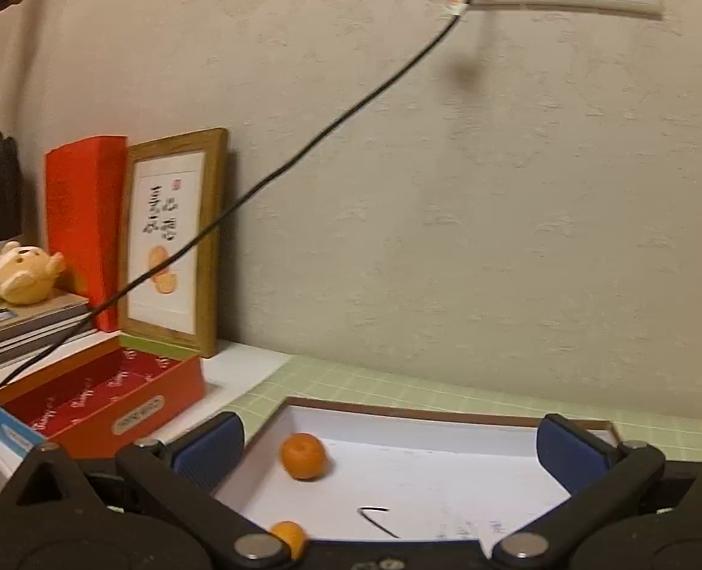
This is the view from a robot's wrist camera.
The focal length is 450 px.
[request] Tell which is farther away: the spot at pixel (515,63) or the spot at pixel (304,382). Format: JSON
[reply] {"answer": "spot at pixel (304,382)"}
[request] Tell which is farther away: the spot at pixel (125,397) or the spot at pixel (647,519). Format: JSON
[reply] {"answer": "spot at pixel (125,397)"}
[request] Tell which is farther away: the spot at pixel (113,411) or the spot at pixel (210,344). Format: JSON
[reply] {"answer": "spot at pixel (210,344)"}
